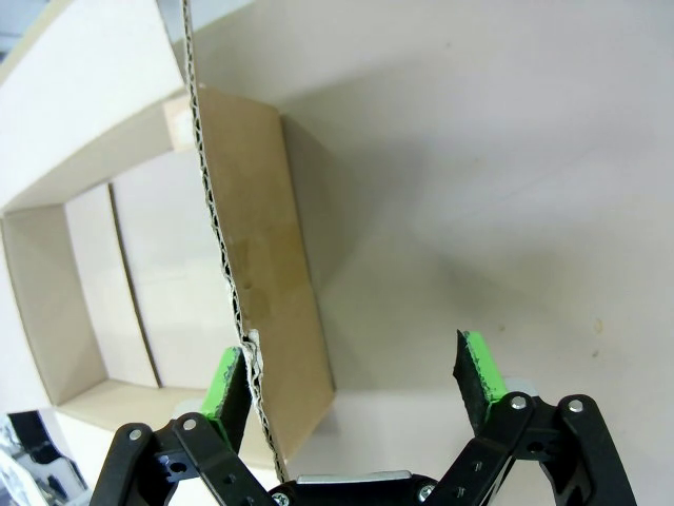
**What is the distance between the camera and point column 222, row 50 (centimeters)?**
Point column 222, row 50 sits 29.9 cm from the camera.

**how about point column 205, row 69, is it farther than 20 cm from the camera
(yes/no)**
Yes

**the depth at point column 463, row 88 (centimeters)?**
From the lens, point column 463, row 88 is about 23.9 cm away.

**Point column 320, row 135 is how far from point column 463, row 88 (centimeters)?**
The real-world distance between point column 463, row 88 and point column 320, row 135 is approximately 11.3 cm.

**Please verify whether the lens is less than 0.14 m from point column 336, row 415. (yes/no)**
No

